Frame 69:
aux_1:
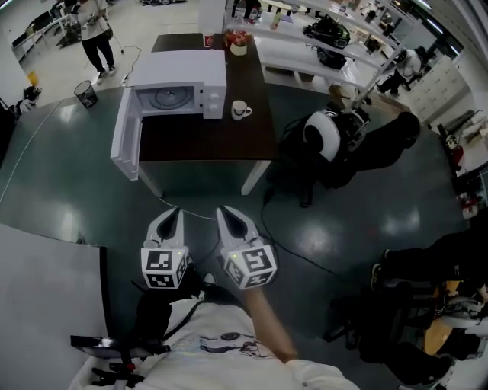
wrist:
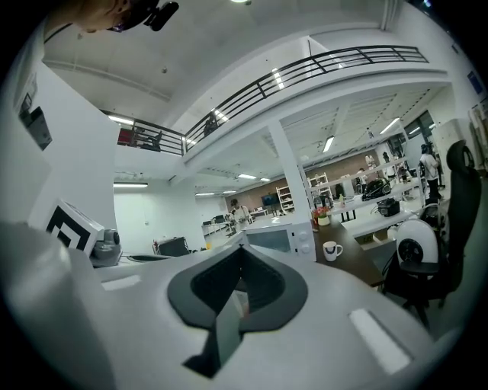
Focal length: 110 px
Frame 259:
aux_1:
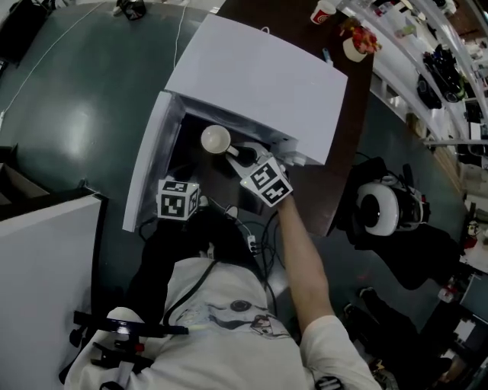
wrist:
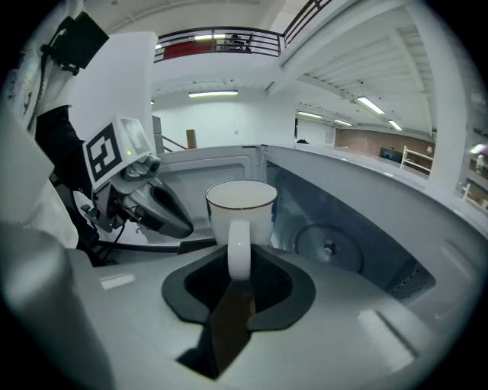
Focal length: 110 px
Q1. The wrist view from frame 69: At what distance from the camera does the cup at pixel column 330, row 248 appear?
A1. around 0.47 m

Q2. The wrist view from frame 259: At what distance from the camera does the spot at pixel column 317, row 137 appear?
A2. around 4.62 m

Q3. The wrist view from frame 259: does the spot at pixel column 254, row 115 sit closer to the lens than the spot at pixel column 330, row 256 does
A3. nope

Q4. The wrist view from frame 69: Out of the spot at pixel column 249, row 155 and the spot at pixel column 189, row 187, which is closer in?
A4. the spot at pixel column 249, row 155

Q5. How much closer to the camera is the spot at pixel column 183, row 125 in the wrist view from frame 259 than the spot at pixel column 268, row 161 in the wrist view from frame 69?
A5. 1.44 m

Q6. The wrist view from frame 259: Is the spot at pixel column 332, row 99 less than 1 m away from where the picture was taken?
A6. nope

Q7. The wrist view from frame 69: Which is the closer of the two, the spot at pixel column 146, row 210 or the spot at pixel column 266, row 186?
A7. the spot at pixel column 146, row 210

